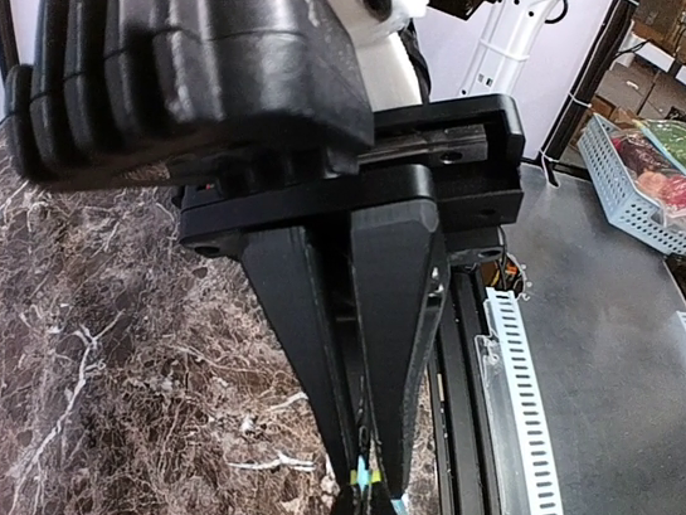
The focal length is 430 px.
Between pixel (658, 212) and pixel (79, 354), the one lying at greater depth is pixel (658, 212).
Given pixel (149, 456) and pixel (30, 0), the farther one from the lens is pixel (30, 0).
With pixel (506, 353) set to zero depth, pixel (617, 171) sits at 19.1 cm.
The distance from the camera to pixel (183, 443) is 32.0 cm.
